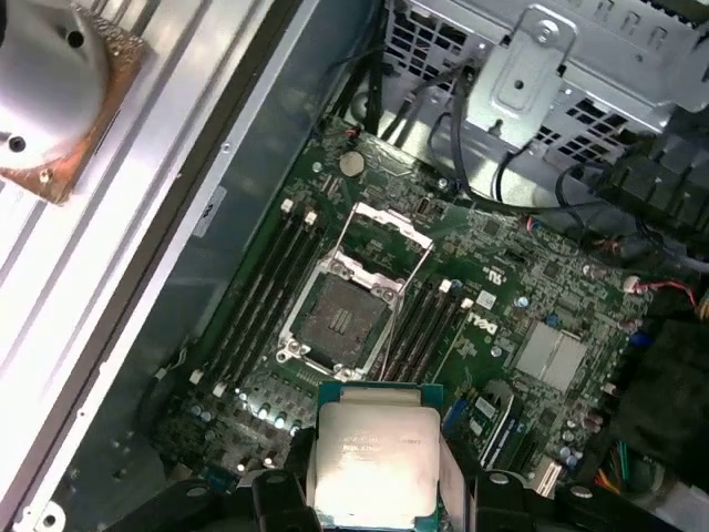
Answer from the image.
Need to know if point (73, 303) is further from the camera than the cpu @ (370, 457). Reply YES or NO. YES
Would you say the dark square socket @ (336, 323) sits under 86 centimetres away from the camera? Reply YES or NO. YES
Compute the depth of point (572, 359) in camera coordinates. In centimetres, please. 34.0 centimetres
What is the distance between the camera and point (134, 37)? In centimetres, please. 36.6 centimetres
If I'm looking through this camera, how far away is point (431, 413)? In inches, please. 6.0 inches
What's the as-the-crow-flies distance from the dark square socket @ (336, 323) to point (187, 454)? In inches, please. 6.1 inches
